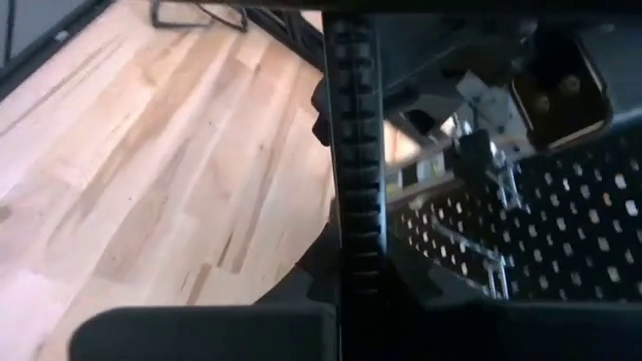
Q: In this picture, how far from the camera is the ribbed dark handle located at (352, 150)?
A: I'd estimate 2.9 in.
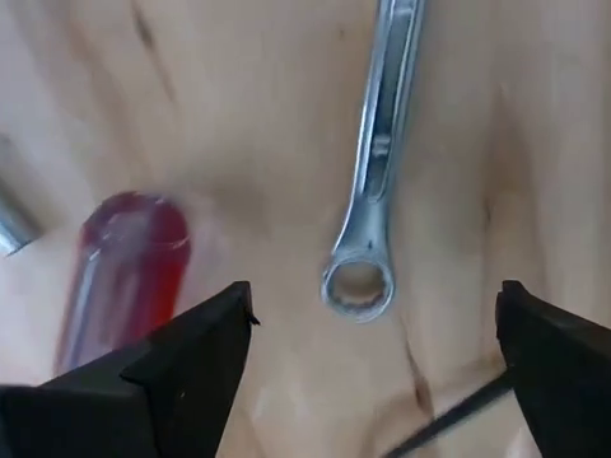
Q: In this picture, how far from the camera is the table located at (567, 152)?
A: I'd estimate 4.0 in.
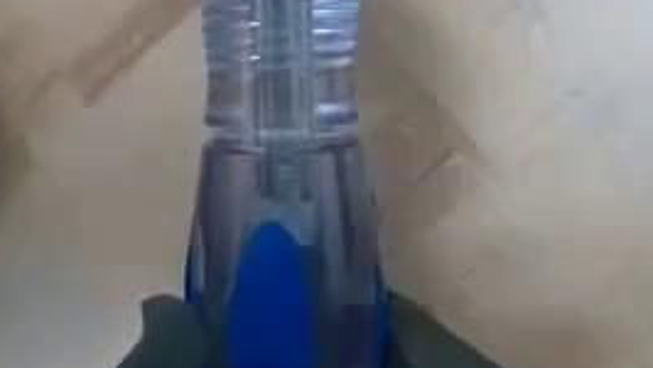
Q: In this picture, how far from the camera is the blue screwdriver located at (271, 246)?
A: I'd estimate 3.6 in.
